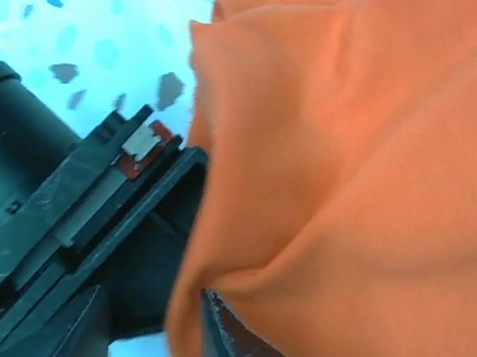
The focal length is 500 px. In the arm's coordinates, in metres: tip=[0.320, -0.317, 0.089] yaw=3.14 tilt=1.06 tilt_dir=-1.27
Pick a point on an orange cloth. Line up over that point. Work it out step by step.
Orange cloth: pixel (385, 123)
Going straight down, the gripper lands at: (173, 297)
Offset right in the image ~ 0.064 m
Offset up in the image ~ 0.058 m
Image right, in the arm's axes = (cos(yaw), sin(yaw)) = (cos(3.14), sin(3.14)) = (-1.000, 0.002)
Image up, in the arm's axes = (-sin(yaw), cos(yaw)) = (-0.002, -1.000)
Move = offset right * image right + offset up * image up = 0.064 * (-1.000, 0.002) + 0.058 * (-0.002, -1.000) = (-0.064, -0.058) m
Target = tip + move = (0.320, -0.317) + (-0.064, -0.058) = (0.256, -0.375) m
Distance to move = sqrt((-0.064)**2 + (-0.058)**2) = 0.086 m
Lined up before the move (within 0.02 m)? 0.086 >= 0.02, so no
